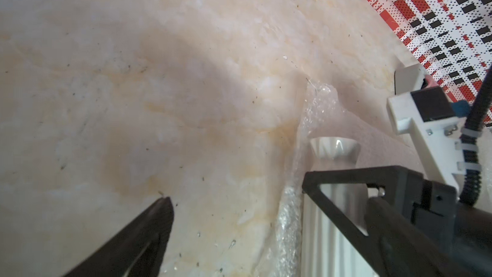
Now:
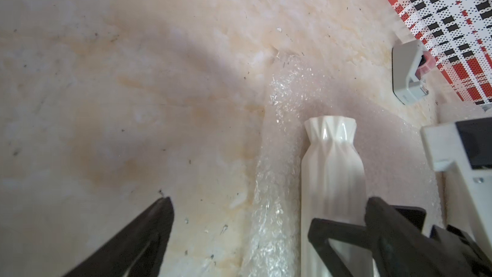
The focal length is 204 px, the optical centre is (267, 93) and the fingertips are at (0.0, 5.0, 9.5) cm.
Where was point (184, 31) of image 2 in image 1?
[201, 61]
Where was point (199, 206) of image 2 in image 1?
[210, 220]
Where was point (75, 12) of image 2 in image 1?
[114, 49]
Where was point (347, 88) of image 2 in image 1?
[351, 110]
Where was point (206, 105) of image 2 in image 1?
[218, 127]
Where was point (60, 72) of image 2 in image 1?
[99, 99]
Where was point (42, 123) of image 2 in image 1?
[83, 142]
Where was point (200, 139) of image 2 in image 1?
[212, 158]
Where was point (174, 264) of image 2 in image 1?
[187, 274]
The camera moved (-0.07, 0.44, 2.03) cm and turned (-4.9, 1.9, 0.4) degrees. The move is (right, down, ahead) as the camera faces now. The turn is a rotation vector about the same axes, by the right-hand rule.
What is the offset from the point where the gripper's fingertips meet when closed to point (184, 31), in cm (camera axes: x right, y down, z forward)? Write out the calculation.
Same point in image 1: (201, 61)
Lens distortion: small, but non-square pixels can throw off triangulation
Estimated depth ≈ 17.9 cm
Right of the camera ≈ -7.3 cm
Down from the camera ≈ -5.1 cm
Offset = (right, down, depth) - fingertips = (-7.3, -5.1, 17.9) - (0.0, 5.0, 9.5) = (-7.3, -10.1, 8.4) cm
Between the fingers? no
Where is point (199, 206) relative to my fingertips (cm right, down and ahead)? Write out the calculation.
Same point in image 1: (210, 220)
Lens distortion: small
Corrected for the turn = (210, 220) rotated by (4.9, -1.9, -0.4) degrees = (206, 198)
Disparity in y = 198 - 206 = -8 px, too small to triangulate
Estimated depth ≈ 15.4 cm
Right of the camera ≈ -5.1 cm
Down from the camera ≈ 8.0 cm
Offset = (right, down, depth) - fingertips = (-5.1, 8.0, 15.4) - (0.0, 5.0, 9.5) = (-5.1, 3.0, 5.9) cm
Between the fingers? no
